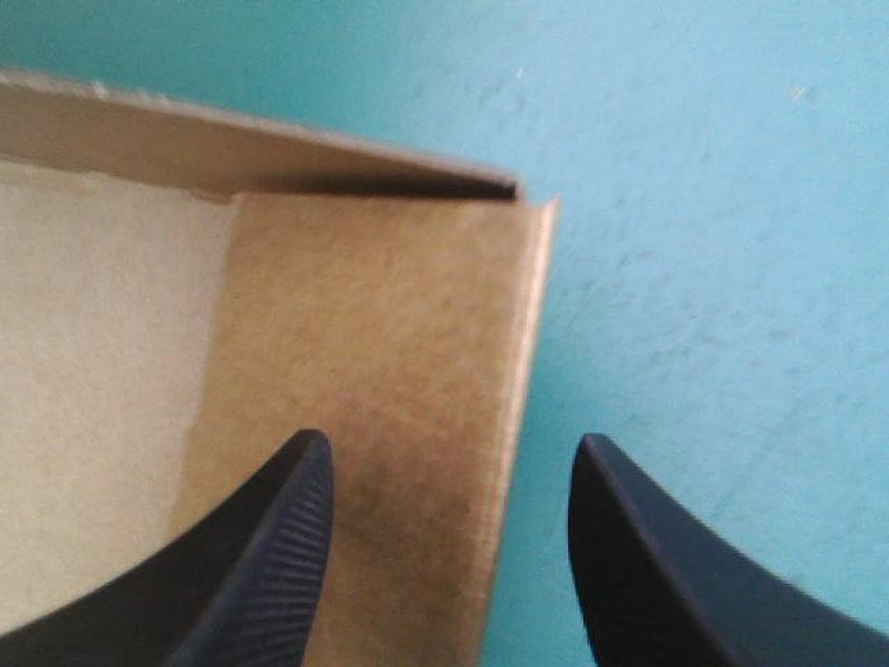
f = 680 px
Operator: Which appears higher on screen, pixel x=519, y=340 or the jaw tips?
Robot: Pixel x=519, y=340
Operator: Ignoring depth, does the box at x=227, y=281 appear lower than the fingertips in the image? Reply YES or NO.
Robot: NO
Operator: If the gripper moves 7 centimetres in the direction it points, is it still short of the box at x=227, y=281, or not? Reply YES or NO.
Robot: YES
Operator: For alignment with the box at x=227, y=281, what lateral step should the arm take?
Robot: Left by 0.070 metres
